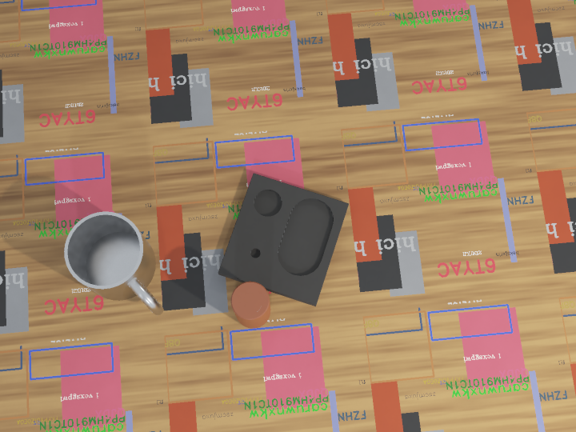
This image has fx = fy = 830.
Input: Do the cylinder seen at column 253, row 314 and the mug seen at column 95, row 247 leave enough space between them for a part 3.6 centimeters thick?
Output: yes
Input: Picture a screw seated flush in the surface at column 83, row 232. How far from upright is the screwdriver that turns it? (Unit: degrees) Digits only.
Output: 90
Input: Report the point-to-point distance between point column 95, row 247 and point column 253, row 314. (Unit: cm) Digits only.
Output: 18.9
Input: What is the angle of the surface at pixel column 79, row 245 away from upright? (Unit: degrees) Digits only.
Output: 0
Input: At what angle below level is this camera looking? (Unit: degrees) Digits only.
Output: 76
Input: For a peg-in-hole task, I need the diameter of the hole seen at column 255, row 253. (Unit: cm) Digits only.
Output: 1.0
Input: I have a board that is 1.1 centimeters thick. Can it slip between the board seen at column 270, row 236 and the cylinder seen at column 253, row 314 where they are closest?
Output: no
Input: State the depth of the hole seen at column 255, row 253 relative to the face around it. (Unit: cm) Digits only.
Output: 0.5
